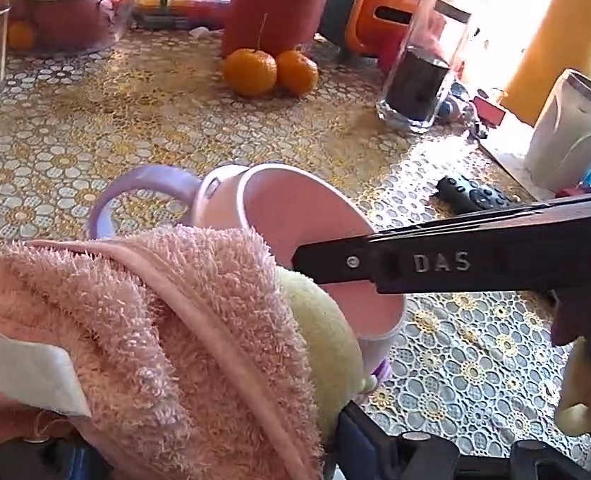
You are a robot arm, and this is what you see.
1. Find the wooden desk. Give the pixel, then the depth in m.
Not in frame.
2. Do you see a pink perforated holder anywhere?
No.
